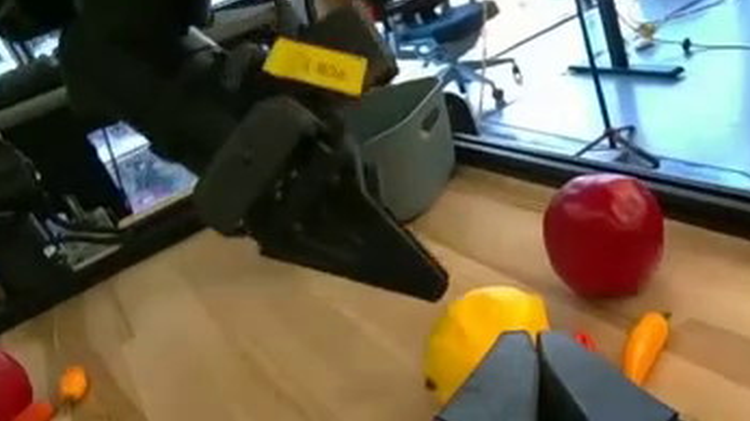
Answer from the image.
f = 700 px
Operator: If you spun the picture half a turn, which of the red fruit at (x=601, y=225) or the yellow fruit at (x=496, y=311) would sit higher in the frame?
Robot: the yellow fruit
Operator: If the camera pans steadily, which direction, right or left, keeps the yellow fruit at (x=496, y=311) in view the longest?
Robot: right
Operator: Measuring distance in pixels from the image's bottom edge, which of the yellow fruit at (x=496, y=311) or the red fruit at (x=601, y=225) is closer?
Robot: the yellow fruit
